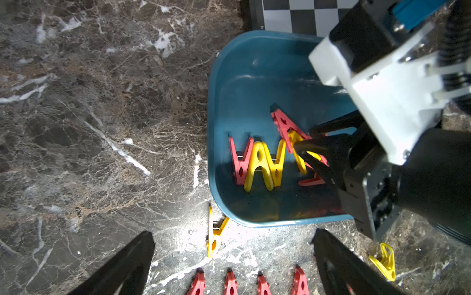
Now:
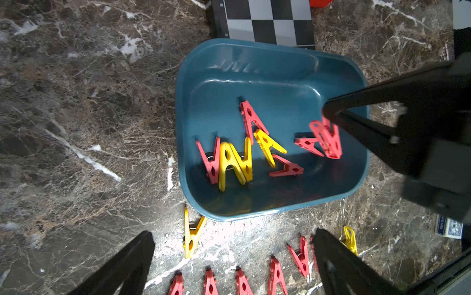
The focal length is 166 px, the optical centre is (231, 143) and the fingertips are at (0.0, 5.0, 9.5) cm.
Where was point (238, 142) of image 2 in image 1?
[271, 144]
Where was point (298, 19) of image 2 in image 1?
[344, 7]
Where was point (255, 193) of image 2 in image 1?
[282, 199]
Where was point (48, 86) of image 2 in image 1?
[89, 80]
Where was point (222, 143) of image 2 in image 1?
[256, 142]
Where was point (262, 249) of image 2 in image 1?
[286, 257]
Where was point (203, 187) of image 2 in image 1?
[229, 187]
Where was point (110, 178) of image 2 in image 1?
[140, 172]
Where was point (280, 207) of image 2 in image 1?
[309, 218]
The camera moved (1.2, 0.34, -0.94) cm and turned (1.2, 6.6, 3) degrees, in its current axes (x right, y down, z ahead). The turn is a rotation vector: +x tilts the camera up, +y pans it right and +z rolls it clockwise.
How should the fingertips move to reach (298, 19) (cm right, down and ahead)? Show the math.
Same point in image 1: (344, 7)
Lens distortion: small
With the camera's turn undone = (344, 7) rotated by (-1.2, -6.6, -3) degrees = (310, 16)
Parallax in x = 310 − 298 = 12 px
Pixels from centre = 310 − 231 = 79 px
Depth = (focal length × move right − pixels from centre × move ahead) ÷ parallax = (166 × 1.2 − 79 × (-0.94)) ÷ 12 = (199.2 − (-74.26)) ÷ 12 = 273.46 ÷ 12 = 22.8 cm
Right of the camera ≈ 9.4 cm
Down from the camera ≈ -16.0 cm
From the fingertips = (right, down, depth) − fingertips = (9.4, -16.0, 22.8) − (0.0, 5.0, 9.5) = (9.4, -21.0, 13.3) cm
Between the fingers? no
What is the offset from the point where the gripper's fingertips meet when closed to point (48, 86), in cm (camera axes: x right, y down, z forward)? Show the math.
Same point in image 1: (89, 80)
Lens distortion: small
With the camera's turn undone = (89, 80) rotated by (-1.2, -6.6, -3) degrees = (50, 86)
Parallax in x = 50 − 48 = 2 px, too small to triangulate
Depth ≈ 16.8 cm
Right of the camera ≈ -18.6 cm
Down from the camera ≈ -5.4 cm
From the fingertips = (right, down, depth) − fingertips = (-18.6, -5.4, 16.8) − (0.0, 5.0, 9.5) = (-18.6, -10.4, 7.3) cm
Between the fingers? no
